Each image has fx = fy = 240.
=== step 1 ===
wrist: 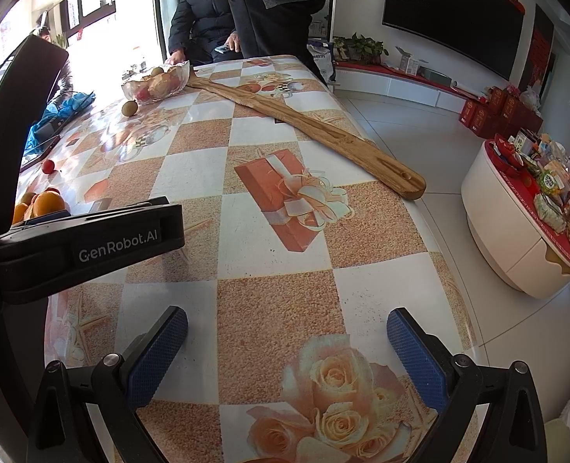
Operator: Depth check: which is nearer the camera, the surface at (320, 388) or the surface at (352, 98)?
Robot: the surface at (320, 388)
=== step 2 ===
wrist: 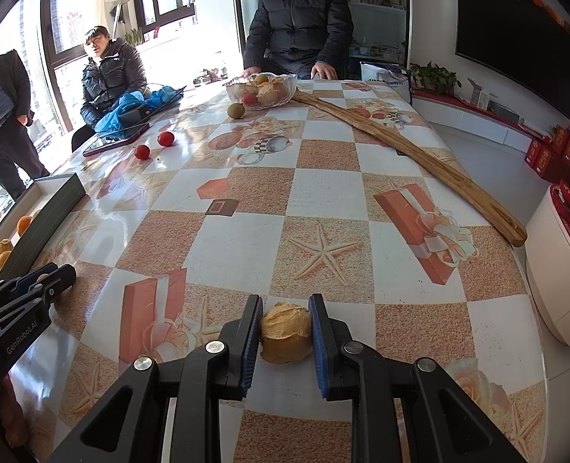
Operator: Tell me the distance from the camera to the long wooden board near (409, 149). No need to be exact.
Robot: 22 centimeters
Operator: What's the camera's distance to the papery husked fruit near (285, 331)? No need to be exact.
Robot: 9 centimeters
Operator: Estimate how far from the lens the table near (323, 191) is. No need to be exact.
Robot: 19 centimeters
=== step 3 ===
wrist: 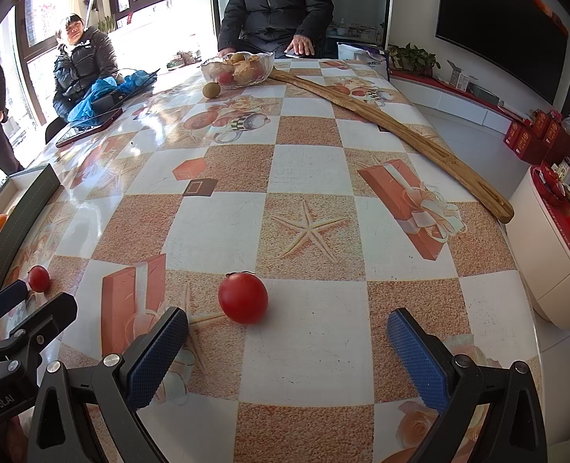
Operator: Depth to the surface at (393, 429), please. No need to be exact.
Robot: 7 centimeters
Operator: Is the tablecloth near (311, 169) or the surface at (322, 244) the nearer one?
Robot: the surface at (322, 244)
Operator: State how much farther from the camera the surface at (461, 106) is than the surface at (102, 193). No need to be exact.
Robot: 124 centimeters
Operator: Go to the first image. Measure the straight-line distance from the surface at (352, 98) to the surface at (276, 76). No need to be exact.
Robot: 163 centimeters
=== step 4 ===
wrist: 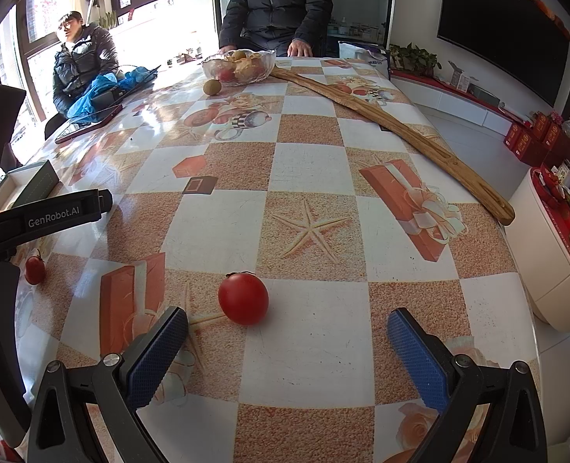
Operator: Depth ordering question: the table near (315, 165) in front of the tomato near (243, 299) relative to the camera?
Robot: no
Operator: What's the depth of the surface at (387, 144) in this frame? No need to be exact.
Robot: 21 centimeters
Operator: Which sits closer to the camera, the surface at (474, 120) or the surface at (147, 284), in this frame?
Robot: the surface at (147, 284)
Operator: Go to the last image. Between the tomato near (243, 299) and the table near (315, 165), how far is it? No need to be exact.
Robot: 13 centimeters
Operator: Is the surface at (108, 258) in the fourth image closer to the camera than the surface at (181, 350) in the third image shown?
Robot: no
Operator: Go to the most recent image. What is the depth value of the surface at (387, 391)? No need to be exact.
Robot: 9 centimeters
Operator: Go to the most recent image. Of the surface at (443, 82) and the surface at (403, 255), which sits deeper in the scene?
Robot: the surface at (443, 82)
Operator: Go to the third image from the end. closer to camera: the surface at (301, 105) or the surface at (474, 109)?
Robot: the surface at (301, 105)
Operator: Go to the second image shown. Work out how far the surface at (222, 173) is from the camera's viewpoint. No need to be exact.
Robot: 23 centimeters
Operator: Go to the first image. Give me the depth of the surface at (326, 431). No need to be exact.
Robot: 8 centimeters
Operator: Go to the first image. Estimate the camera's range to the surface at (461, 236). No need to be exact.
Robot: 85 centimeters
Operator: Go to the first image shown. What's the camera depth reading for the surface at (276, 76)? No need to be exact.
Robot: 35 centimeters
